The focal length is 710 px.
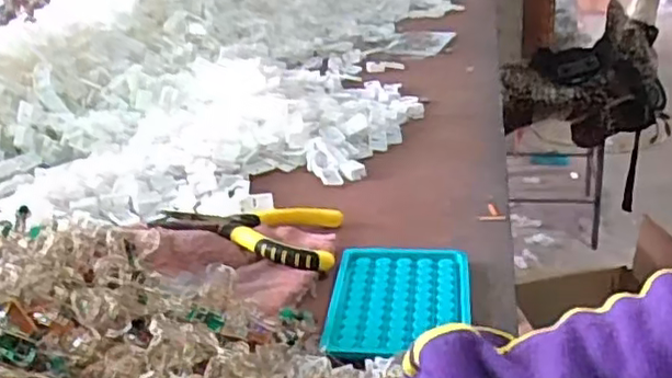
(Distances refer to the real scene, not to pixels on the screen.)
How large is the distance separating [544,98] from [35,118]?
1286mm

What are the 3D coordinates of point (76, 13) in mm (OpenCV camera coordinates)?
(-431, -291, 1176)

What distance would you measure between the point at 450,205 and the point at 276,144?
20.8 centimetres

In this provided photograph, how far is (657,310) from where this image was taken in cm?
30.3

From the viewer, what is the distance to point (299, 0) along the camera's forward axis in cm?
124.3

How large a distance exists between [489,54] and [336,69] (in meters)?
0.250

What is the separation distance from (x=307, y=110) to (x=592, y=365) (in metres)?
0.549

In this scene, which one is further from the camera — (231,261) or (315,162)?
(315,162)

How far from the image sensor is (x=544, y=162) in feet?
7.555

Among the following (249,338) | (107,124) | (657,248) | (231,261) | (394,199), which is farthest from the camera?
(657,248)

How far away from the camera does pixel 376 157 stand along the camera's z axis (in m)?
0.761

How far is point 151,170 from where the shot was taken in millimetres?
716

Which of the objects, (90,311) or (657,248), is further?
(657,248)

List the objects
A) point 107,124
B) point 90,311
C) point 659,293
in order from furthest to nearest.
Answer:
1. point 107,124
2. point 90,311
3. point 659,293

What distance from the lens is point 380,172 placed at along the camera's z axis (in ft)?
2.368

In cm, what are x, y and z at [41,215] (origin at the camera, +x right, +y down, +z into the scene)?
(-26.8, 2.4, 64.2)

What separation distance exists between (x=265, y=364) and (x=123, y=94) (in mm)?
576

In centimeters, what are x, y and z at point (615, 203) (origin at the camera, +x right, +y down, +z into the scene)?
(82.6, 4.2, 212.0)

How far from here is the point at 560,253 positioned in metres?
1.935

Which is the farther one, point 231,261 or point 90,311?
point 231,261

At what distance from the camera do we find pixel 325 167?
28.63 inches

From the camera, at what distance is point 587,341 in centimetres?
30.2

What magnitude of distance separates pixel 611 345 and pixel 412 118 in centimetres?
57.7
